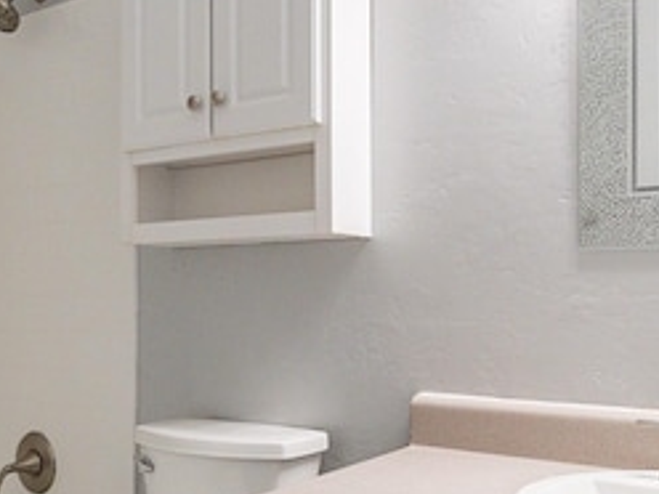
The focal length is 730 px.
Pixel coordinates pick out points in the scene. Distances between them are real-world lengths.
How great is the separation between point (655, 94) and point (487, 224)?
37 centimetres

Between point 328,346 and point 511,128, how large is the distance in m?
0.61

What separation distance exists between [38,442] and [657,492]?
1745 mm

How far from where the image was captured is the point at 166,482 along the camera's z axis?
1603 millimetres

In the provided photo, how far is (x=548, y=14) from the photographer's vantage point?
1.39 m

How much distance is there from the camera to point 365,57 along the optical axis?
1.59 metres

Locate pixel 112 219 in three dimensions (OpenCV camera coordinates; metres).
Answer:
(-0.59, -0.07, 2.07)

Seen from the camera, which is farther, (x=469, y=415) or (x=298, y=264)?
(x=298, y=264)

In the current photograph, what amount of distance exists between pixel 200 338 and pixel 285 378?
0.28m

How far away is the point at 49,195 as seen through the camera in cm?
222

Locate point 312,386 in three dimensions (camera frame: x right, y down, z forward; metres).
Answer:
(-0.04, 0.32, 1.64)

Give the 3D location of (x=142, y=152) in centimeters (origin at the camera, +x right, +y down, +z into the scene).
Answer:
(-43, -21, 175)

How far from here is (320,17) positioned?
1505mm

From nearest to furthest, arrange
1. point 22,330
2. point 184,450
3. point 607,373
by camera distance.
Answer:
point 607,373, point 184,450, point 22,330

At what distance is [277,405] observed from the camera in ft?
5.56

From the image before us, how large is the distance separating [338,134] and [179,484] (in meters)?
0.83

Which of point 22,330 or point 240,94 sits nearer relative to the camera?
point 240,94

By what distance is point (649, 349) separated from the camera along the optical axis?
1237 millimetres

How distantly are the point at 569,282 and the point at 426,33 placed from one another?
1.95ft

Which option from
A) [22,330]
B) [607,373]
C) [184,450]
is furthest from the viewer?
[22,330]

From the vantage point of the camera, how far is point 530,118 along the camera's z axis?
140cm

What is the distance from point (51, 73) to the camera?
2227 millimetres

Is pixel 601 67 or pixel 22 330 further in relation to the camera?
pixel 22 330
